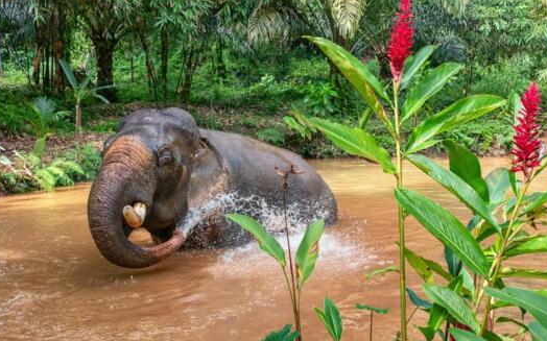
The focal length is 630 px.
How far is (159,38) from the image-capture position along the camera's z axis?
775 inches

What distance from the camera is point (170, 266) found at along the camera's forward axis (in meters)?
5.39

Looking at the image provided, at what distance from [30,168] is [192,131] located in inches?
261

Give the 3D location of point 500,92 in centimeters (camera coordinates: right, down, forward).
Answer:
(838, -289, 2336)

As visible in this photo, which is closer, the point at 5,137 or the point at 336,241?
the point at 336,241

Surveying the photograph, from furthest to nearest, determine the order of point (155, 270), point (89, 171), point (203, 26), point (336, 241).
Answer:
point (203, 26) > point (89, 171) > point (336, 241) > point (155, 270)

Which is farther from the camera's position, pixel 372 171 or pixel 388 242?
pixel 372 171

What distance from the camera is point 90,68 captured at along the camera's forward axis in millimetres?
25752

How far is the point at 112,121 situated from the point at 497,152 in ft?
35.8

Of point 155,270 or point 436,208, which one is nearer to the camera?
point 436,208

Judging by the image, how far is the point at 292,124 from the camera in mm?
8748

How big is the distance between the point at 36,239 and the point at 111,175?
94.7 inches

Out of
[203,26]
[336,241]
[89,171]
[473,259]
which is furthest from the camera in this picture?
[203,26]

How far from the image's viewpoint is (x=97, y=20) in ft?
51.7

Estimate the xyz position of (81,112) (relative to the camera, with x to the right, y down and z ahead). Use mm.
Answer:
(-5312, -1620, 17558)

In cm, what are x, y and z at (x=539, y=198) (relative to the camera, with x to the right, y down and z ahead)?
(64, 7, 152)

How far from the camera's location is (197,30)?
17157mm

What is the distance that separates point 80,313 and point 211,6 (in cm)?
1442

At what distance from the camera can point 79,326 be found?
379cm

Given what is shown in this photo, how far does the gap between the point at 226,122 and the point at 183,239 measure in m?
13.1

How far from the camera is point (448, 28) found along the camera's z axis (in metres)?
22.5

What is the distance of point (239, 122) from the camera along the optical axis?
18.3 metres

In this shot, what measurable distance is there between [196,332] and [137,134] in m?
2.07
